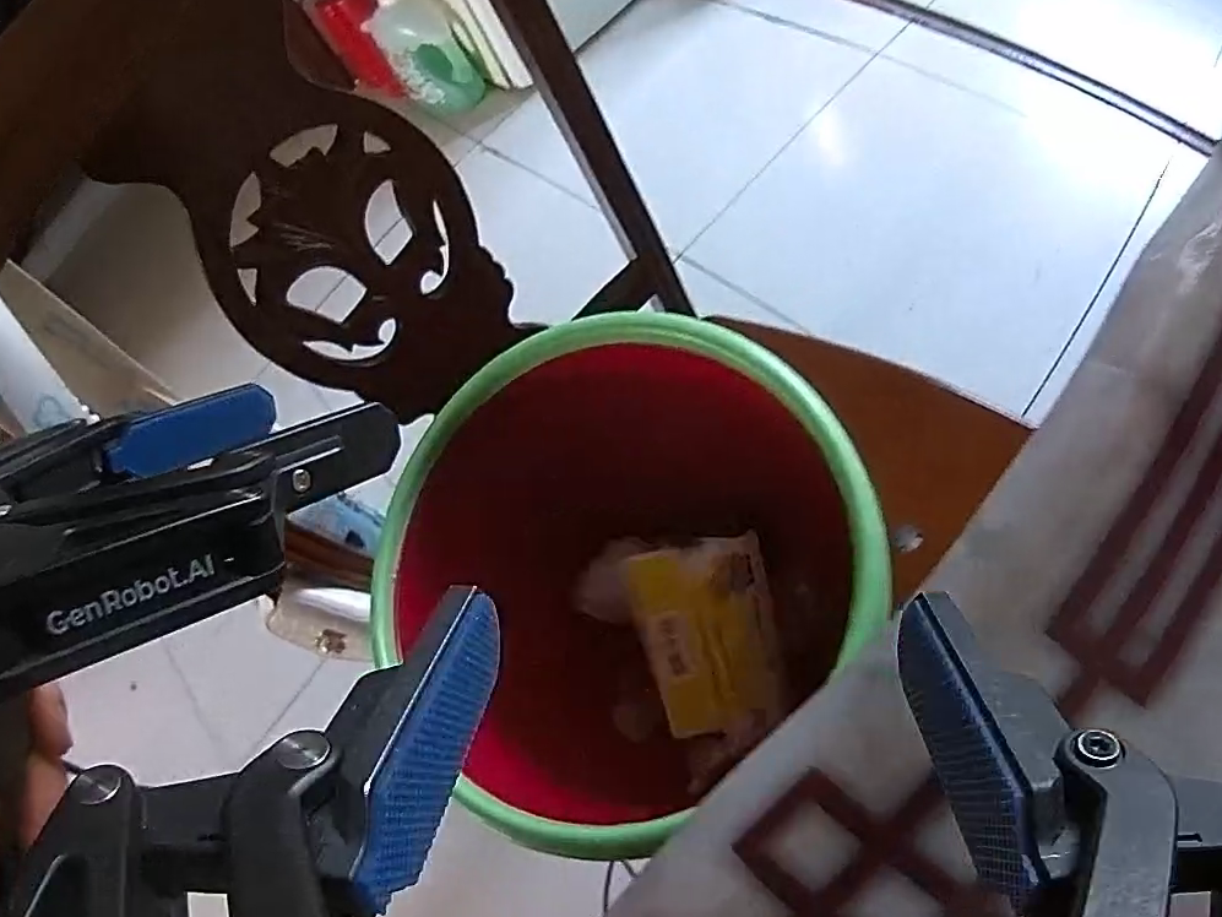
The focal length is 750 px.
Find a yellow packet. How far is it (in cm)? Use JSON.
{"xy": [704, 611], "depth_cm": 42.6}
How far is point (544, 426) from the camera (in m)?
0.411
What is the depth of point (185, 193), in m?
0.321
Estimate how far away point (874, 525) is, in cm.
29.7
